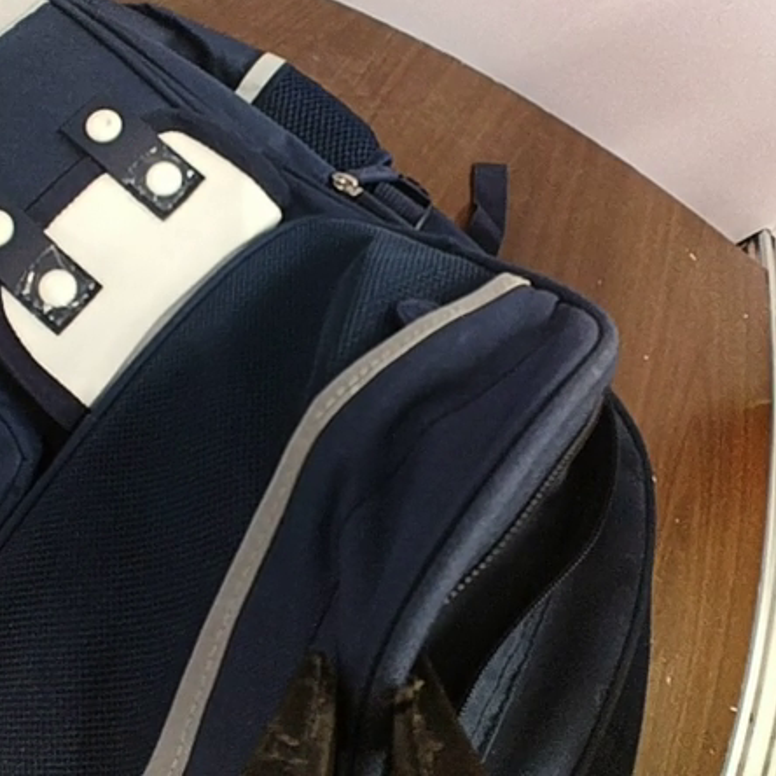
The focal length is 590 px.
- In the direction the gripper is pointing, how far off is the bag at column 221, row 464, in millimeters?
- About 87 mm.
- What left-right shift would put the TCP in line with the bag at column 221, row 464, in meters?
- Maybe 0.044 m to the left.
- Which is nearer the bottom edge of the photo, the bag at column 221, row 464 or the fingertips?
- The fingertips are closer to the bottom edge than the bag at column 221, row 464.
